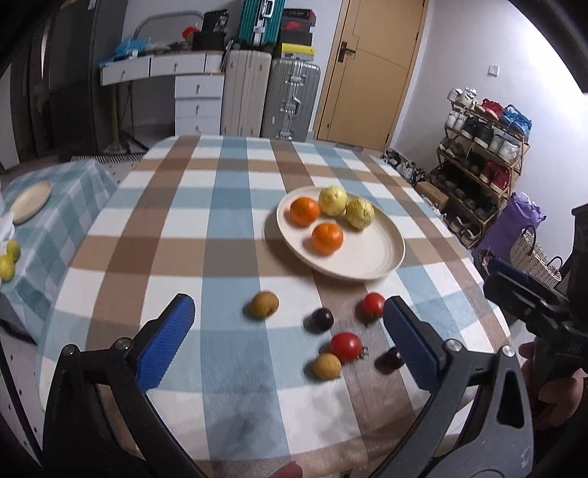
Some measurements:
(1) Suppose the photo is turned upside down. Does the brown-yellow round fruit at (264,304) end up nearer the bottom than the yellow round fruit at (333,196)?
Solution: no
(2) At a constant speed, which of the red tomato at (346,346) or the yellow round fruit at (333,196) would the camera reach later if heading straight for it?
Solution: the yellow round fruit
